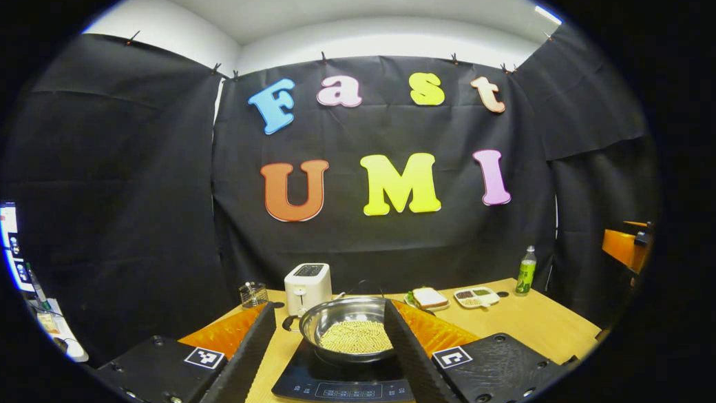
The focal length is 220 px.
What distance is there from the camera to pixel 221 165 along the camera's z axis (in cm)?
93.7

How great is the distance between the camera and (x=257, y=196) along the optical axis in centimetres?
92.1

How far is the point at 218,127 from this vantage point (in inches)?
38.07

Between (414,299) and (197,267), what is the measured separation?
2.956ft

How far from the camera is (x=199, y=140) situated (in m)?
0.856

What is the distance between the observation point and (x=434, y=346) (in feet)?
0.254

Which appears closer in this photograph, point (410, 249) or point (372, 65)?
point (410, 249)

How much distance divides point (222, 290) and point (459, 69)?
1.860 metres

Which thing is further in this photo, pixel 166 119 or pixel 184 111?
pixel 184 111

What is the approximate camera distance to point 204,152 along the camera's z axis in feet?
2.897

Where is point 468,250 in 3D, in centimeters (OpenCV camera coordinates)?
(48.8, 23.4, 85.5)

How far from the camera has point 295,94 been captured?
3.253 ft

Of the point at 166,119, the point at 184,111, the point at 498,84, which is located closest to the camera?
the point at 166,119

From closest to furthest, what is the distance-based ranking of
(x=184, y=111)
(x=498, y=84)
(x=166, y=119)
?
1. (x=166, y=119)
2. (x=184, y=111)
3. (x=498, y=84)

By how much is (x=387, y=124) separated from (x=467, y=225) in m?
0.632

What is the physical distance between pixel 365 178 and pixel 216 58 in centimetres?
159.3

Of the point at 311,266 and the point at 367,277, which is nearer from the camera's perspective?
the point at 311,266

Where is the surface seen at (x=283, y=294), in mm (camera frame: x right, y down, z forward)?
(-289, 423, 771)

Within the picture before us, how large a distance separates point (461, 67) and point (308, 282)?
4.787ft

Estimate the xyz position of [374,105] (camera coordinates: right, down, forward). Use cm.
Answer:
(8.9, -53.6, 98.5)

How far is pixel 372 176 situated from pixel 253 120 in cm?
68.8

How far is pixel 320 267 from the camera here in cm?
71.7

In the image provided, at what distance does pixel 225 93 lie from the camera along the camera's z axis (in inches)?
38.97
